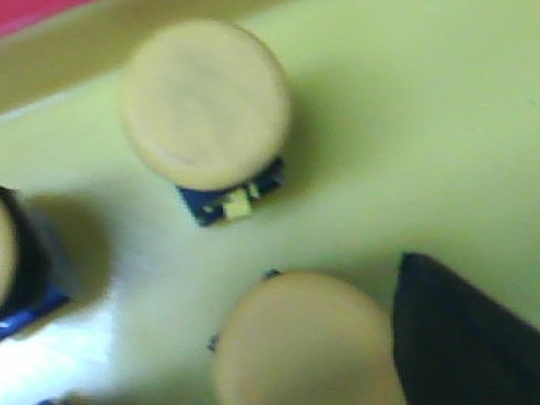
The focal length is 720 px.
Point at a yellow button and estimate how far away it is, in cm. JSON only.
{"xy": [206, 91], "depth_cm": 15.7}
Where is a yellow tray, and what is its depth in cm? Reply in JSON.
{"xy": [446, 15], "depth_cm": 23.5}
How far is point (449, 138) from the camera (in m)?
0.226
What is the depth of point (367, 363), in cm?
14.4
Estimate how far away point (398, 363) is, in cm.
11.4
